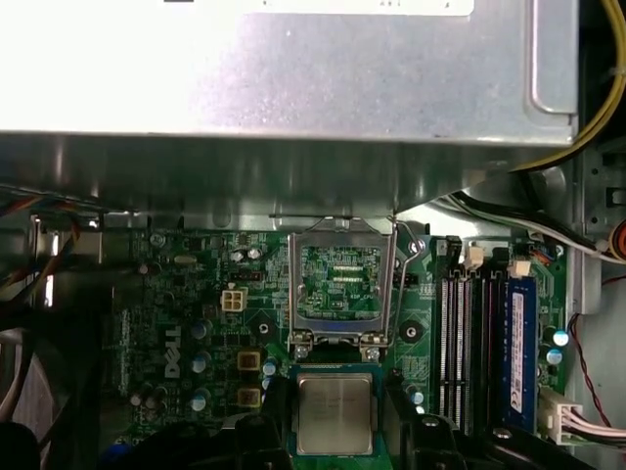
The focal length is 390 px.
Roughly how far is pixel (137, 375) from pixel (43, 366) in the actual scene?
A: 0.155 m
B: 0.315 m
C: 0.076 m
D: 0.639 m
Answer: C: 0.076 m
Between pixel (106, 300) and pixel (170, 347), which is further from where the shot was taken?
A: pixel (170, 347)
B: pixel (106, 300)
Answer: A: pixel (170, 347)
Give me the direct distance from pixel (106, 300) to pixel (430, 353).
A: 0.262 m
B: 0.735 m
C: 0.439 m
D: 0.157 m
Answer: D: 0.157 m
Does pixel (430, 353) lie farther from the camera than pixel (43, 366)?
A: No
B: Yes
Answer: B: Yes
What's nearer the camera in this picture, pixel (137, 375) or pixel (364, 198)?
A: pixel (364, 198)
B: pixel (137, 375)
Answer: A: pixel (364, 198)
